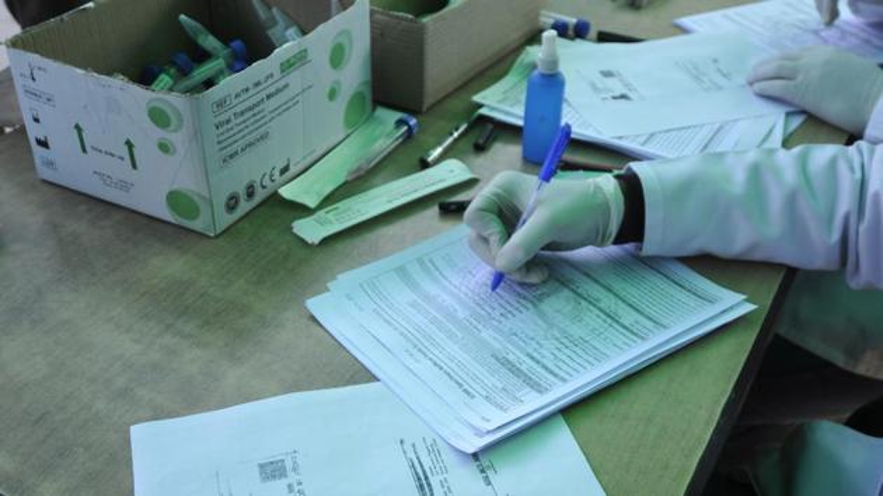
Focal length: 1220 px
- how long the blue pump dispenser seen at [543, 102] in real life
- 11.5cm
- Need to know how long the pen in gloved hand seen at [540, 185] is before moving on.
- 13.8cm
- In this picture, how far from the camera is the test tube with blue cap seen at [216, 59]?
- 106.5cm
